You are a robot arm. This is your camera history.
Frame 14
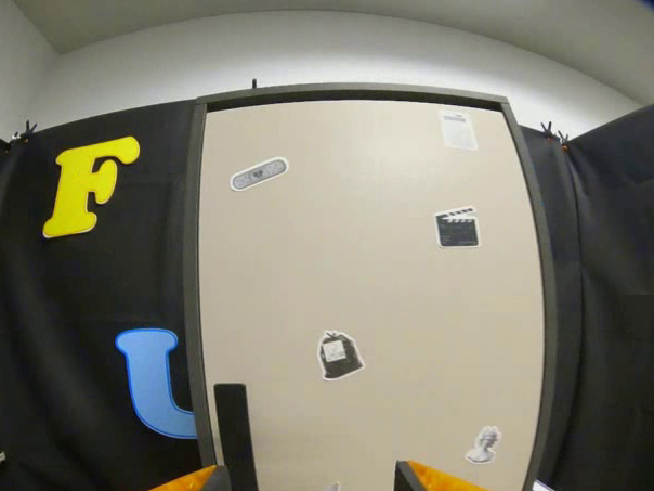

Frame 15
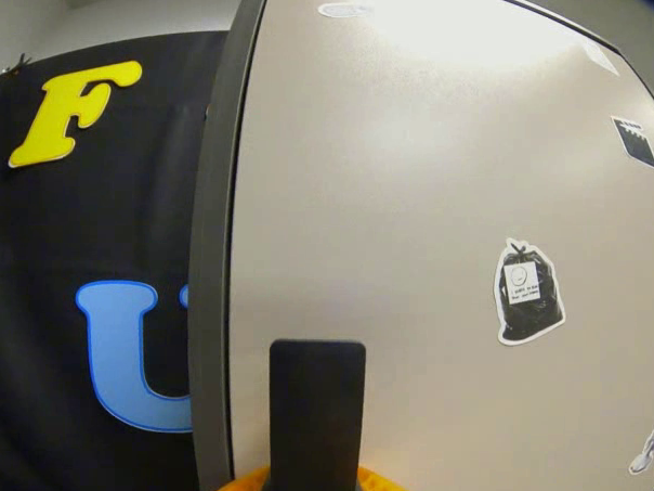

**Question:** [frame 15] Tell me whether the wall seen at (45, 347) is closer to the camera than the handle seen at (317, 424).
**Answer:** no

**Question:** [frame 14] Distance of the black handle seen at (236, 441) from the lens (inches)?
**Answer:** That's 11.2 inches.

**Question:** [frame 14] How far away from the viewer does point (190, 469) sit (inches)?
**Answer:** Close to 24.2 inches.

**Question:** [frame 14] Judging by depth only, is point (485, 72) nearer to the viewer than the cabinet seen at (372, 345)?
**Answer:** no

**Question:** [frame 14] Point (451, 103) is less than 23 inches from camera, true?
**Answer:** yes

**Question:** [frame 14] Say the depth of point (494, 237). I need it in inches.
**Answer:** Close to 13.4 inches.

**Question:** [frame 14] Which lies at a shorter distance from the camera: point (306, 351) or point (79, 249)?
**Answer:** I'd say point (306, 351).

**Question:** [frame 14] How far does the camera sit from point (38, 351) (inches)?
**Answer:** Around 24.8 inches.

